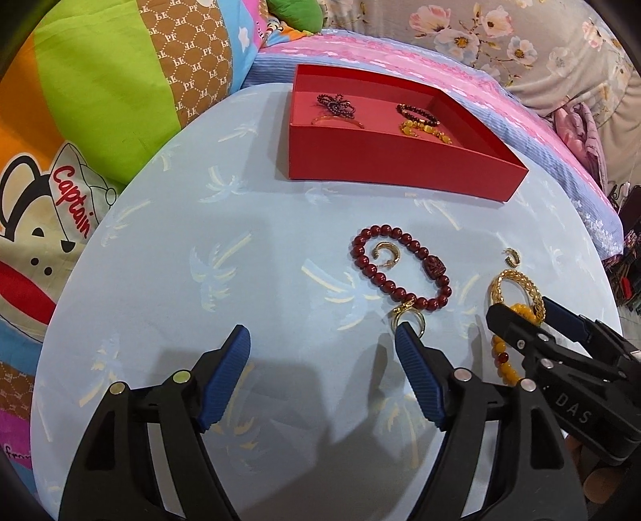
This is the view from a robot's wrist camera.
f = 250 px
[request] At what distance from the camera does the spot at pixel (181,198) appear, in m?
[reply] It's roughly 0.167 meters from the lens.
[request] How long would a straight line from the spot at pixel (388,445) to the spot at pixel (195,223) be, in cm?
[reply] It's about 18.0 centimeters.
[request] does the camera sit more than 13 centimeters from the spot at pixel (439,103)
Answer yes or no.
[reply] Yes.
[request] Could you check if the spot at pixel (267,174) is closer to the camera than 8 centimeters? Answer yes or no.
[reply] No.
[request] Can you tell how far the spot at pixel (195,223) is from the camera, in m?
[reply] 0.156 meters, roughly.
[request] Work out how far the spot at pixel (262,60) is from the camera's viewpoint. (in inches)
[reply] Close to 13.9 inches.
